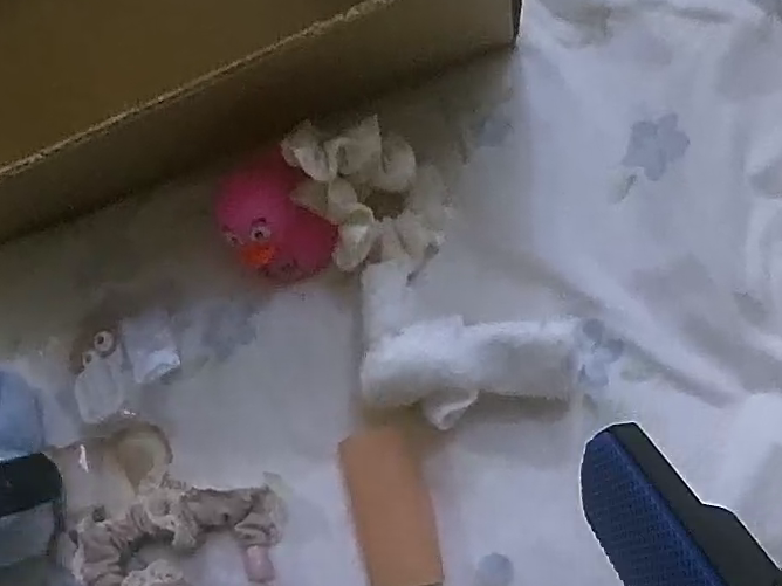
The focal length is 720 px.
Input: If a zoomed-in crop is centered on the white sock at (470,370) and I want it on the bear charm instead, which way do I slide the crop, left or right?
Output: left
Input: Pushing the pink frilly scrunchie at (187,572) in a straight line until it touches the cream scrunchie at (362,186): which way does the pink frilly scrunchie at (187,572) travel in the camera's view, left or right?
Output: right
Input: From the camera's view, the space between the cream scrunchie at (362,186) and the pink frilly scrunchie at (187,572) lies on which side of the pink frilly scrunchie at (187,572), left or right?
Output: right
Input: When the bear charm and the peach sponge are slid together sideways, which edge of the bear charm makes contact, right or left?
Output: right
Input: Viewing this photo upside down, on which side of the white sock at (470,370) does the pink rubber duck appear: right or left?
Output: right
